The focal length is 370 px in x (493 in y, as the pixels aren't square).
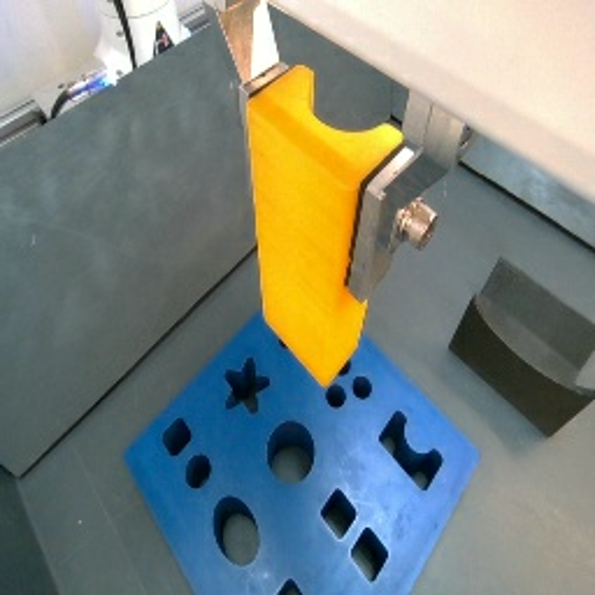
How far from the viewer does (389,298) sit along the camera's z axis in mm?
457

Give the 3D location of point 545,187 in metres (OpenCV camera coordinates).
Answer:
(0.357, -0.119, 0.505)

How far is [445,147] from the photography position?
0.097 metres

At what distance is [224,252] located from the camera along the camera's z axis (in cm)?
47.5

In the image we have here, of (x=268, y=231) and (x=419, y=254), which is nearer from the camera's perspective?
(x=268, y=231)

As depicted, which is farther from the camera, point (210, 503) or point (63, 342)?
point (63, 342)

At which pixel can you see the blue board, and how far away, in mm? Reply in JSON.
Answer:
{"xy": [221, 456], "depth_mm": 323}

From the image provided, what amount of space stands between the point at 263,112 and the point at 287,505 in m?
0.251

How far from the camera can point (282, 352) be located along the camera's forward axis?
1.208 feet

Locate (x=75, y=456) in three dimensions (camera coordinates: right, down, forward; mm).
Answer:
(-223, 122, 374)

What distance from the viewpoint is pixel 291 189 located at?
130mm

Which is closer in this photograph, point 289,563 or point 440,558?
point 289,563

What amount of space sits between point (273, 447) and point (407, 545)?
5.26 inches

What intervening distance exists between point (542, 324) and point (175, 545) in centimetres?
42.5

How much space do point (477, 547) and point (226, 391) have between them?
25.5 cm

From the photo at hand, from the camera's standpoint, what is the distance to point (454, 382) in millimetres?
403

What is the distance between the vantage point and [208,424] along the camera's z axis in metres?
0.336

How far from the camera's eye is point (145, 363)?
423 mm
